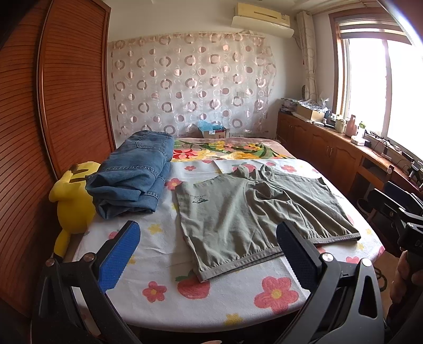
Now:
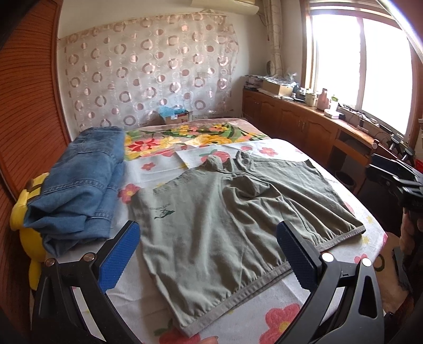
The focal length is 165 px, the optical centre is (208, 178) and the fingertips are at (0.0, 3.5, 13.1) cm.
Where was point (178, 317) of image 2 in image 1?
[199, 263]
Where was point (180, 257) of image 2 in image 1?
[208, 228]
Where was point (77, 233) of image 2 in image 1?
[132, 202]
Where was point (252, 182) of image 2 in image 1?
[269, 188]
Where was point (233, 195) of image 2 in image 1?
[253, 194]
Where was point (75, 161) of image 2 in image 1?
[136, 153]
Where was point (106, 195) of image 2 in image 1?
[157, 181]
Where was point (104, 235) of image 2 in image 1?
[152, 208]
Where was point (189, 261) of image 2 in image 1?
[214, 231]
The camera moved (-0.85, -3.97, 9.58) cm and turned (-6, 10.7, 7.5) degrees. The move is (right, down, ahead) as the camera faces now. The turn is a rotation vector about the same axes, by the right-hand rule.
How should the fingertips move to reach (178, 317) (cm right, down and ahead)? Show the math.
Same point in image 1: (199, 263)
Lens distortion: too large to triangulate
Depth ≈ 12.7 cm
Right of the camera ≈ -3.2 cm
Down from the camera ≈ 14.8 cm
Offset = (right, down, depth) − fingertips = (-3.2, 14.8, 12.7) − (0.0, 3.5, 13.1) = (-3.2, 11.3, -0.4) cm
Would the fingertips close on that exact spot? no
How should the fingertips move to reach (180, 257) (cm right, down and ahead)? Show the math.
Same point in image 1: (208, 228)
Lens distortion: too large to triangulate
Depth ≈ 19.5 cm
Right of the camera ≈ -3.7 cm
Down from the camera ≈ 10.3 cm
Offset = (right, down, depth) − fingertips = (-3.7, 10.3, 19.5) − (0.0, 3.5, 13.1) = (-3.7, 6.8, 6.4) cm
Would the fingertips close on that exact spot? no
